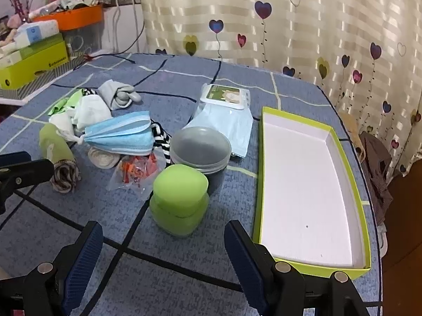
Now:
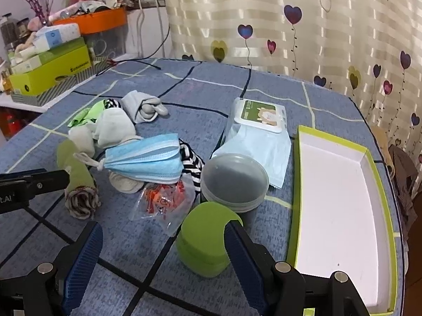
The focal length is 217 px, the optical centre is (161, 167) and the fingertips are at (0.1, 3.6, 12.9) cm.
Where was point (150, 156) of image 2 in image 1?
[124, 130]
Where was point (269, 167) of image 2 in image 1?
[233, 139]
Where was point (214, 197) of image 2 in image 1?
[181, 161]
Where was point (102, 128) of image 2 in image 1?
[80, 113]
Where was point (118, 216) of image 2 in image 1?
[97, 188]
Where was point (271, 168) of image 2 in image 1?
[235, 140]
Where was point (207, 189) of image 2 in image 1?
[175, 155]
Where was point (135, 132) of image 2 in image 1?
[111, 116]
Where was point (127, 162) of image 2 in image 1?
[104, 135]
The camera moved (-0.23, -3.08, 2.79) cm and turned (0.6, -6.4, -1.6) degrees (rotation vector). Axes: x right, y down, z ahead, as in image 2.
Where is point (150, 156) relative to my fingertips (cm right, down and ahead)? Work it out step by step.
In image 1: (124, 130)
Lens distortion: small
Without the rotation = (124, 130) rotated by (-0.6, 6.4, 1.6) degrees = (150, 132)
Parallax in y = 132 - 156 = -24 px
Pixels from centre = 132 - 167 = -35 px
Depth = (focal length * move down - pixels from centre * move ahead) / parallax = (217 * (-3.08) - (-35) * 2.79) / (-24) = (-668.36 - (-97.65)) / (-24) = -570.71 / (-24) = 23.8 cm
Right of the camera = (x - centre x) * depth / focal length = (150 - 161) * 23.8 / 217 = -1.2 cm
Down from the camera = (y - centre y) * depth / focal length = (156 - 167) * 23.8 / 217 = -1.2 cm
Offset = (right, down, depth) - fingertips = (-1.2, -1.2, 23.8) - (0.1, 3.6, 12.9) = (-1.3, -4.8, 10.9) cm
Between the fingers? no
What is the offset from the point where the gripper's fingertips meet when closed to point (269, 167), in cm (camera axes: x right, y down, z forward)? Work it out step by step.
In image 1: (233, 139)
Lens distortion: too large to triangulate
Depth by eye ~ 23.1 cm
Right of the camera ~ 12.6 cm
Down from the camera ~ 0.0 cm
Offset = (right, down, depth) - fingertips = (12.6, 0.0, 23.1) - (0.1, 3.6, 12.9) = (12.5, -3.6, 10.2) cm
Between the fingers? no
